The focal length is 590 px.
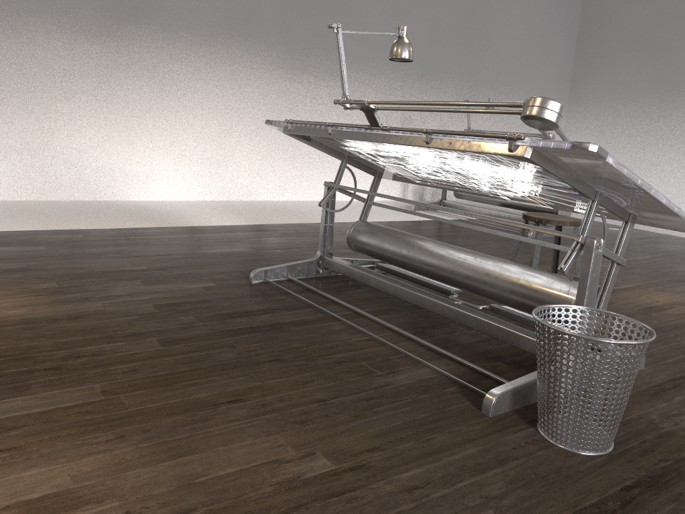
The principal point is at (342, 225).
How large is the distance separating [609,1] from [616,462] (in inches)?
373

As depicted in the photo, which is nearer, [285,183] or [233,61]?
[233,61]

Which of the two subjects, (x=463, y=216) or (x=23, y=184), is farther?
(x=463, y=216)

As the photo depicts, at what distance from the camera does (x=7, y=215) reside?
4.74m

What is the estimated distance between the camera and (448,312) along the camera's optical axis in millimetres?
2717

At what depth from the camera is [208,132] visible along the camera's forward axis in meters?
6.49

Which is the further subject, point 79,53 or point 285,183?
point 285,183

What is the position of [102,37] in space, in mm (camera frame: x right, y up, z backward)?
(-2317, 1813, -5708)

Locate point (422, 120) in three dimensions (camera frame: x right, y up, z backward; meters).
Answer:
(1.12, 1.47, -8.27)

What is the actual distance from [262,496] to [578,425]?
0.94m

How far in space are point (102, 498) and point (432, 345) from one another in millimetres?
1486

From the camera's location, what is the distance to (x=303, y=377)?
83.8 inches

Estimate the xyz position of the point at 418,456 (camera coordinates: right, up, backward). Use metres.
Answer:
(0.21, -0.65, -1.67)

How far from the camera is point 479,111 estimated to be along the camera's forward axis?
6.57 ft

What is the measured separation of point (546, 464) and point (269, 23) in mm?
5979

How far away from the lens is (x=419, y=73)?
808 centimetres

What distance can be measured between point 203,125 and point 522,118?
5.16 metres

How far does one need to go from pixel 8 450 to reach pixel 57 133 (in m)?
4.73

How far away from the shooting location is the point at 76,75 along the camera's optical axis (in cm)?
564

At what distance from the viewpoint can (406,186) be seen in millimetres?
8308

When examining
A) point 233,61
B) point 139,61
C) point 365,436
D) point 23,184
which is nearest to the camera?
point 365,436

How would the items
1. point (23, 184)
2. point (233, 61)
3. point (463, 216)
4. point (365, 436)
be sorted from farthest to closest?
point (463, 216) → point (233, 61) → point (23, 184) → point (365, 436)

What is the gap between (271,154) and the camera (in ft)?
23.0
